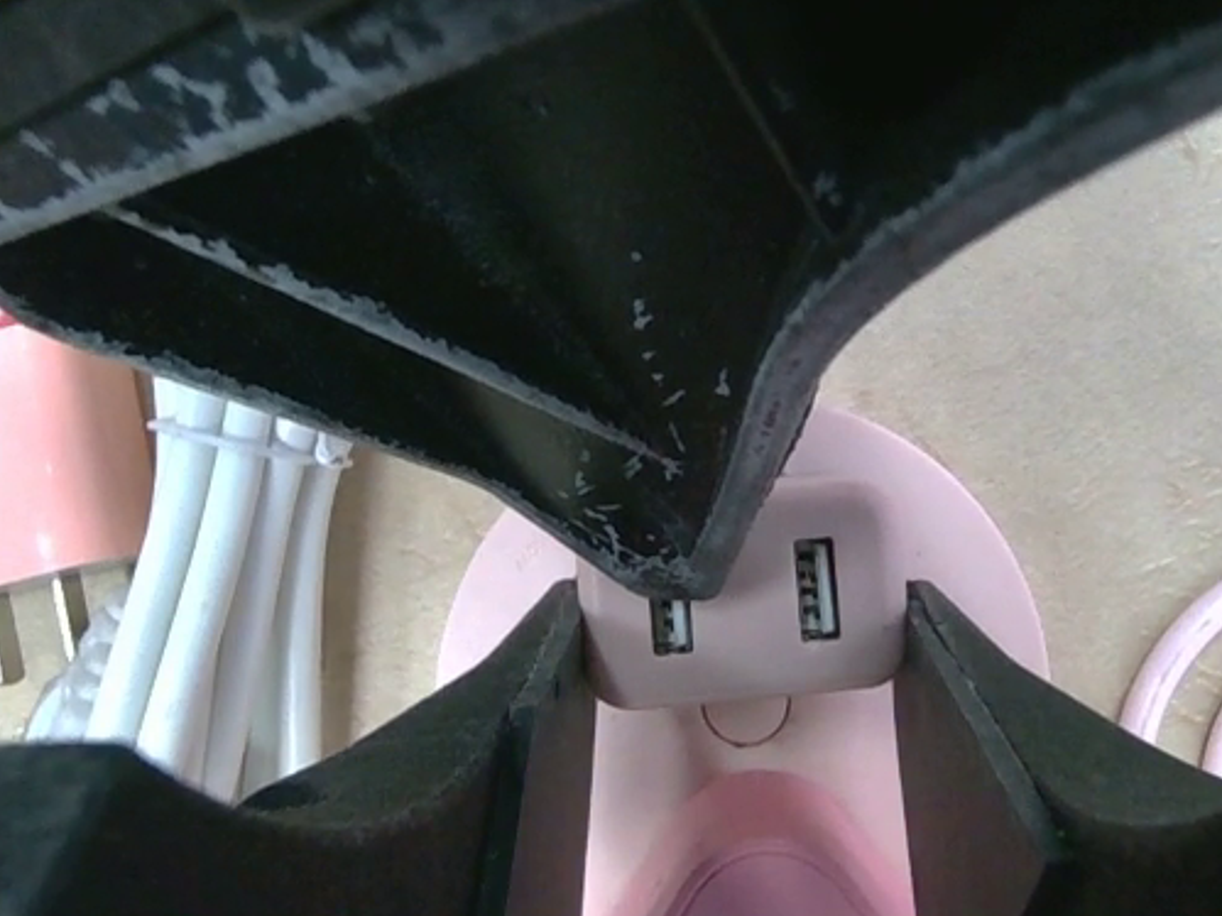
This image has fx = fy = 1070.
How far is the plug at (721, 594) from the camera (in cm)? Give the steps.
Physical size ≈ 3.8 cm
Endpoints: (583, 610), (900, 575)
Apparent size = √((900 − 583)² + (610 − 575)²) = 319 px
Depth = focal length × physical size ÷ apparent size = 1070 × 3.8 ÷ 319 = 12.7 cm
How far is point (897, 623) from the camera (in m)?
0.123
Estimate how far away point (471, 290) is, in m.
0.075
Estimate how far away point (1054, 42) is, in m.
0.040
